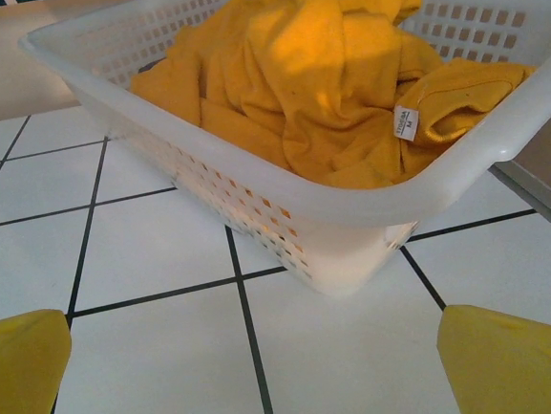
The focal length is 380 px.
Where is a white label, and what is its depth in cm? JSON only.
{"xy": [405, 118], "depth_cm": 17.3}
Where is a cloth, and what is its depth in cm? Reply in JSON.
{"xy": [297, 74], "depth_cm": 20.4}
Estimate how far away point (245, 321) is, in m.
0.200
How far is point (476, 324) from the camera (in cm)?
7.9
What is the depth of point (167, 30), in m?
0.377
